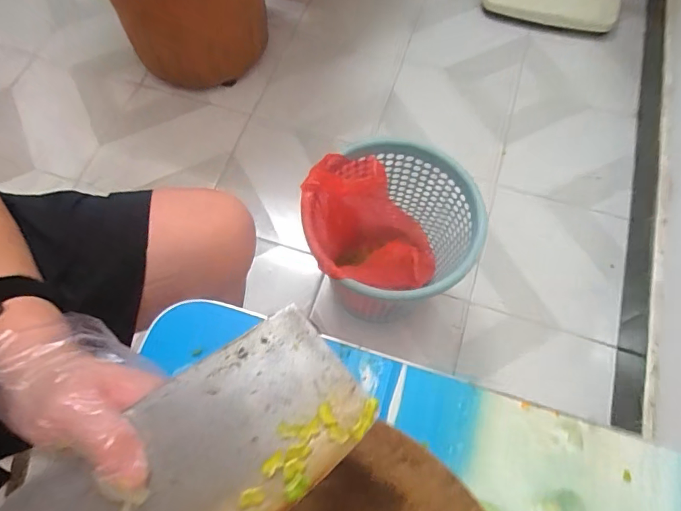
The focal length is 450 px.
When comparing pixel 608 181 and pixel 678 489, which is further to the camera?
pixel 608 181

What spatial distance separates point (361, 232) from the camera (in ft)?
2.895

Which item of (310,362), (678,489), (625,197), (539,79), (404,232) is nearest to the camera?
(310,362)

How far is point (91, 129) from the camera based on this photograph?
40.72 inches

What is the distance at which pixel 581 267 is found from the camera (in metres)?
0.936

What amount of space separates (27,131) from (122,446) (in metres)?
1.044

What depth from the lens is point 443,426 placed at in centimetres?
37.4

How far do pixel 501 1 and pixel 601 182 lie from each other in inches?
21.65

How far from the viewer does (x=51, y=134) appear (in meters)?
1.018

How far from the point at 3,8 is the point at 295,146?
91.5 cm

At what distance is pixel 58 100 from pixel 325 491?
3.739ft

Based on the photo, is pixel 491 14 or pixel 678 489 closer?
pixel 678 489

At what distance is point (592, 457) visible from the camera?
0.362 meters

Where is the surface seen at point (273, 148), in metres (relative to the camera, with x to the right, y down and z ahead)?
(-0.152, -0.243, 1.029)

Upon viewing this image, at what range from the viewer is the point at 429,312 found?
0.929m

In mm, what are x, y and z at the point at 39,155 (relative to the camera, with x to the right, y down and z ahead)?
(-665, -221, 1001)

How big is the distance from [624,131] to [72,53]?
1369 mm

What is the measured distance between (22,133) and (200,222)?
842mm

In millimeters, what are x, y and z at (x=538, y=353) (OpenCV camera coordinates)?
(387, 191, 884)

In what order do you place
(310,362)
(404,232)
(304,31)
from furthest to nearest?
(304,31)
(404,232)
(310,362)

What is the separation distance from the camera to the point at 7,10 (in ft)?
3.957

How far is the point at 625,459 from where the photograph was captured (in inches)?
14.25

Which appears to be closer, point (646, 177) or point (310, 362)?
point (310, 362)
